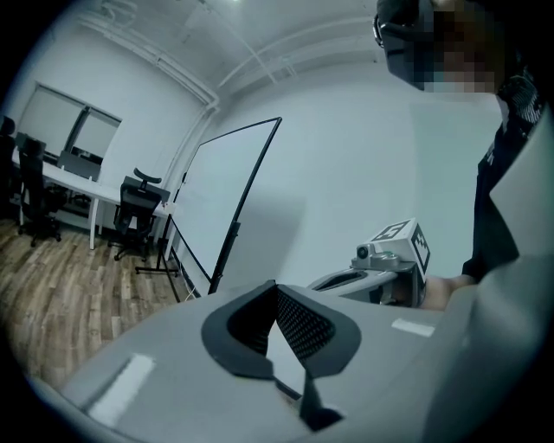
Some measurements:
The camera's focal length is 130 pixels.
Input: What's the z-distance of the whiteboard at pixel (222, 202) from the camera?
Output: around 65.5 centimetres
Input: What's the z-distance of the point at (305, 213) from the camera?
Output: around 87.9 centimetres
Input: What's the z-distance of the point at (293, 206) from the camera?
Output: around 93.7 centimetres
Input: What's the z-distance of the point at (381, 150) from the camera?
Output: around 68.0 centimetres
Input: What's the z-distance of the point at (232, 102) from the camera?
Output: around 231.0 centimetres
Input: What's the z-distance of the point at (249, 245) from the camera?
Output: around 107.0 centimetres
